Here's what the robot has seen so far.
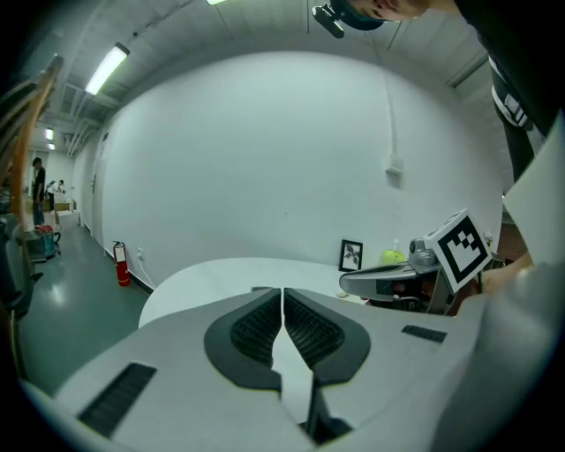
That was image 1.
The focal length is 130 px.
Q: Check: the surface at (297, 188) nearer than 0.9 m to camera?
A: Yes
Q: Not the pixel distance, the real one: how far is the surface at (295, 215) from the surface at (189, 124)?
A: Looks like 0.977 m.
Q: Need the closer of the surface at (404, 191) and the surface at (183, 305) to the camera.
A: The surface at (183, 305) is closer.
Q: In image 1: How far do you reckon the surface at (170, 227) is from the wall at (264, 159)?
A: Roughly 0.784 m in a straight line.
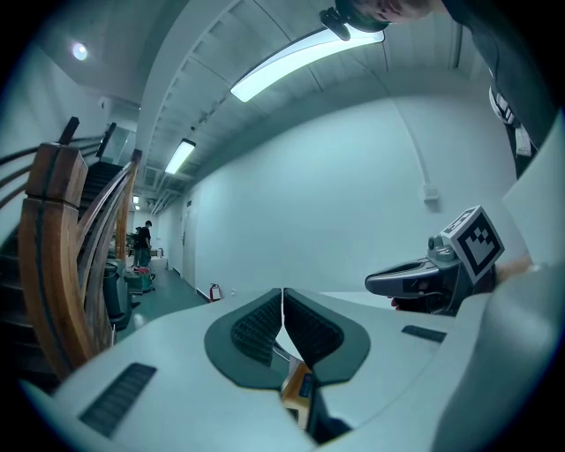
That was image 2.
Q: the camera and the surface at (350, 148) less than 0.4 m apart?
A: No
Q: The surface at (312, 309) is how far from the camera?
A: The depth is 0.070 m.
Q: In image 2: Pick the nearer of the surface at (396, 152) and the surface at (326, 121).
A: I'd say the surface at (396, 152).
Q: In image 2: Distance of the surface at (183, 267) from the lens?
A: That's 2.708 m.
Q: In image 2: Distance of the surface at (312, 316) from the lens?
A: 0.068 m or so.
